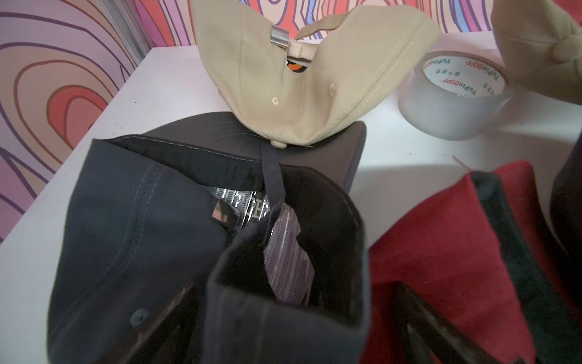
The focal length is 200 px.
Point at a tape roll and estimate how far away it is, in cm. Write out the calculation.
Position in the image: (439, 111)
Edge pixels: (434, 136), (476, 55)
Size in pixels = sqrt((476 - 434)^2 + (136 - 55)^2) = 91 px
Physical size ≈ 10.6 cm
Distance = focal length * physical size / size in pixels = 200 * 10.6 / 91 = 23.3 cm
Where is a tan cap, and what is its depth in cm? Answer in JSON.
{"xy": [296, 108], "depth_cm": 21.5}
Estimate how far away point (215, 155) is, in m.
0.161
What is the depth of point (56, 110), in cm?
26.5
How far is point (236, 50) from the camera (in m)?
0.194
